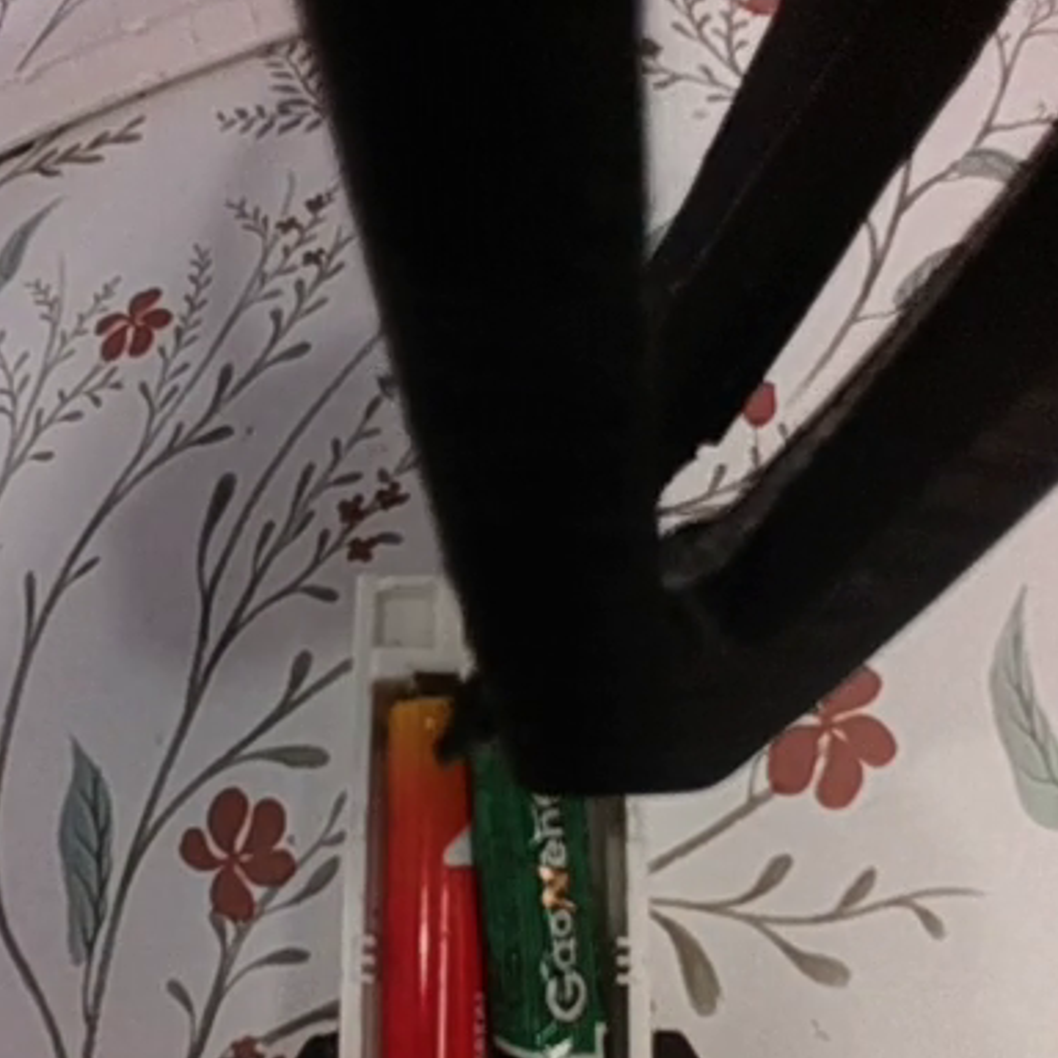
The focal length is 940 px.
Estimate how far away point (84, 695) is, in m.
0.120
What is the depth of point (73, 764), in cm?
11.6
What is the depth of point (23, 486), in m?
0.134
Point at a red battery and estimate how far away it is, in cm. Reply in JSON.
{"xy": [433, 996], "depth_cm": 7.9}
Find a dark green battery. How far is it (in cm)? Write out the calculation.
Pixel: (544, 929)
Opposite edges: (485, 950), (608, 939)
Size in the image = √((608 - 485)² + (950 - 939)²) = 123 px
Real size ≈ 1.1 cm
Depth = focal length · real size / size in the image = 940 · 1.1 / 123 = 8.4 cm
